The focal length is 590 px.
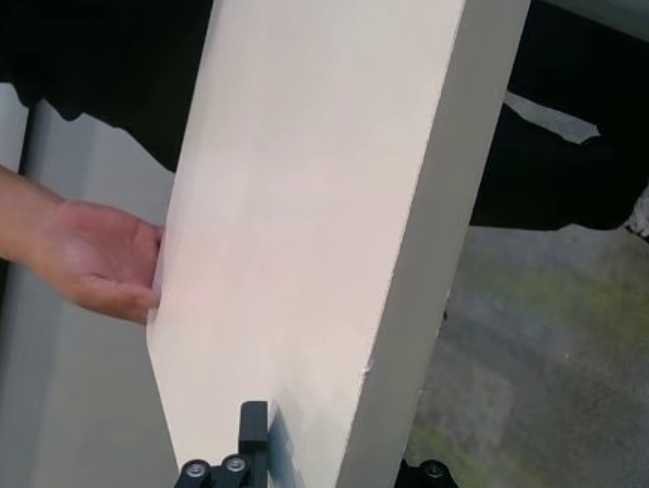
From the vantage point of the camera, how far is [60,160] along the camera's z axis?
47.13 inches

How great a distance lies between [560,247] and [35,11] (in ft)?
3.201

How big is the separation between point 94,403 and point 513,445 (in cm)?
90.6

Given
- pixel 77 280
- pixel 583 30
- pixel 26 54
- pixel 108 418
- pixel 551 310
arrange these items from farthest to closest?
pixel 108 418
pixel 551 310
pixel 583 30
pixel 26 54
pixel 77 280

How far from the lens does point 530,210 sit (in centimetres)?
78.9

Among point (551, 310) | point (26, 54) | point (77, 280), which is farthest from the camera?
point (551, 310)

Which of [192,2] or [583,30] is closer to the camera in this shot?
[192,2]

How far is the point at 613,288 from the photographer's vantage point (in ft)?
3.341

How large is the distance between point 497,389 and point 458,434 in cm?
15.4

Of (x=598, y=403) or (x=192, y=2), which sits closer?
(x=192, y=2)

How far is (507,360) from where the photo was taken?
120.6 centimetres

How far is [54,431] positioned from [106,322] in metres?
0.282

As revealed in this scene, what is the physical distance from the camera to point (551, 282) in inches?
45.22

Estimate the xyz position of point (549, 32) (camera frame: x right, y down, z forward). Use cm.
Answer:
(25.2, -23.8, 69.4)

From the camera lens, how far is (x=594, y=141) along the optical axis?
0.850 meters

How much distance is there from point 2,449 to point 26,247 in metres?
1.033

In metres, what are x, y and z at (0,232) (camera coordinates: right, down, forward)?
(-0.260, -0.009, 0.450)

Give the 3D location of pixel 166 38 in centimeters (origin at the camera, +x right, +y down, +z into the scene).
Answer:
(-14.2, -18.5, 52.5)

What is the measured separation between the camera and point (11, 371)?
1.219m

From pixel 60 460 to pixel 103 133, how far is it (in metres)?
0.752

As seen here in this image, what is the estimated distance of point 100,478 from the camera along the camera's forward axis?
4.365ft

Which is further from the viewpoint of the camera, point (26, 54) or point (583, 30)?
point (583, 30)

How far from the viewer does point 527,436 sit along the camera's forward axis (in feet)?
3.649
